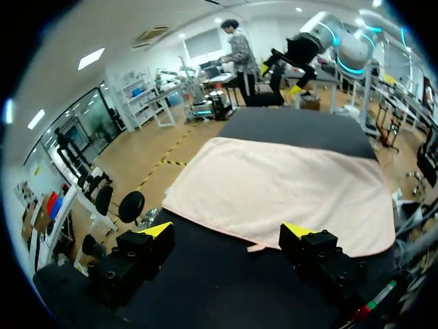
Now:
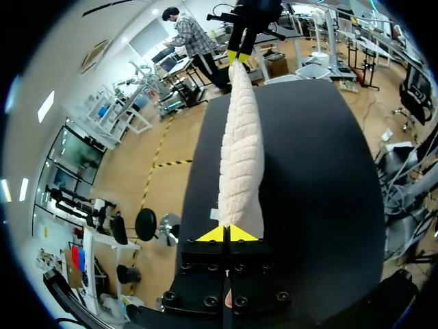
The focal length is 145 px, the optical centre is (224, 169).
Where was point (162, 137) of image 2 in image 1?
[181, 138]
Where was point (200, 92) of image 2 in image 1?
[232, 110]
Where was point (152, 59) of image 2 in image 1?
[199, 65]
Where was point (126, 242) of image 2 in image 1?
[104, 214]
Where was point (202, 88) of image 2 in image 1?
[234, 108]
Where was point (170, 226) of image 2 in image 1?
[153, 219]
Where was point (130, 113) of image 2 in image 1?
[160, 106]
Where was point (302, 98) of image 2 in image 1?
[328, 126]
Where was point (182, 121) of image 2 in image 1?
[204, 130]
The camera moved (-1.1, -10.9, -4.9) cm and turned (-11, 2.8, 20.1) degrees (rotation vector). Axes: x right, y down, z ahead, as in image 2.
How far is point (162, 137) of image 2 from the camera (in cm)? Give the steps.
Same point in image 1: (181, 138)
Lens distortion: too large to triangulate
Depth by eye ≈ 211.1 cm
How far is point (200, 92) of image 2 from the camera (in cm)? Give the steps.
Same point in image 1: (232, 110)
Lens distortion: too large to triangulate
Depth by eye ≈ 227.3 cm
